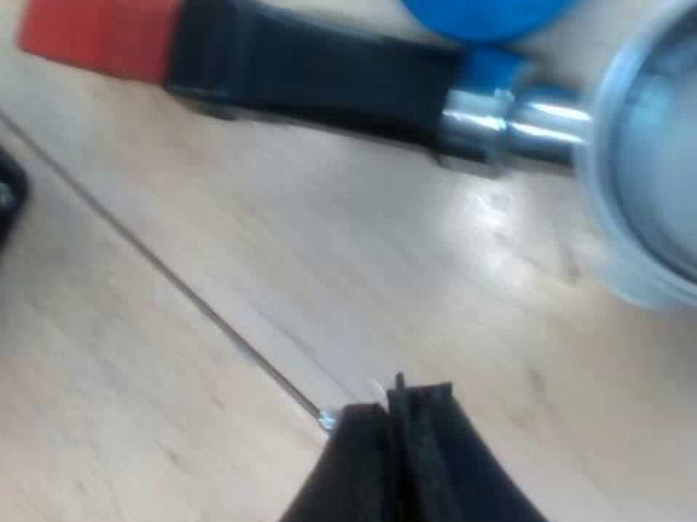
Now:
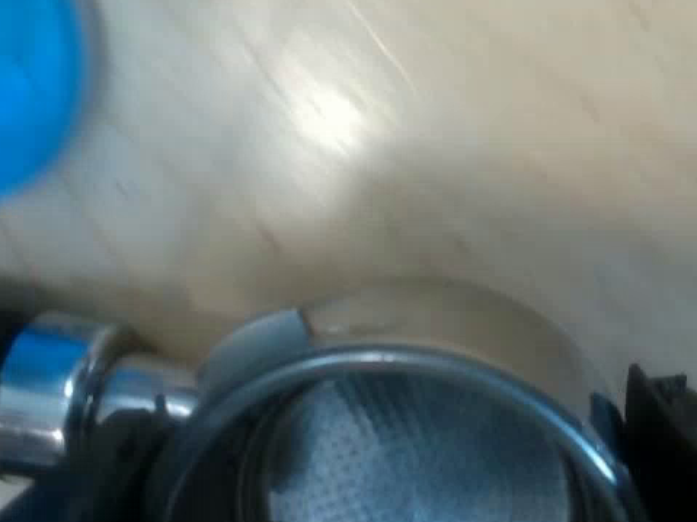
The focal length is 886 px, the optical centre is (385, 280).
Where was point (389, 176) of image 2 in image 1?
out of view
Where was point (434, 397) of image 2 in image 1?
out of view
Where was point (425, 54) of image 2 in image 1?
out of view
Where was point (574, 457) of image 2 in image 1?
out of view
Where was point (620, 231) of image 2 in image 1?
out of view
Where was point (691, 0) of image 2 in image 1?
out of view
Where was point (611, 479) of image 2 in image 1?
out of view
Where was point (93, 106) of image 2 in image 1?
out of view
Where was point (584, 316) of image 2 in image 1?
out of view
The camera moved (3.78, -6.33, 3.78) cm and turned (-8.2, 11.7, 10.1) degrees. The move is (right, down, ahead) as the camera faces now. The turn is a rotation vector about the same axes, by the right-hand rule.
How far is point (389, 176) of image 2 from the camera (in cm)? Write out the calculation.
In image 1: out of view, so can't triangulate
Depth ≈ 12.5 cm
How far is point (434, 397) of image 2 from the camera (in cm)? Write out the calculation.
In image 1: out of view, so can't triangulate
Depth ≈ 11.6 cm
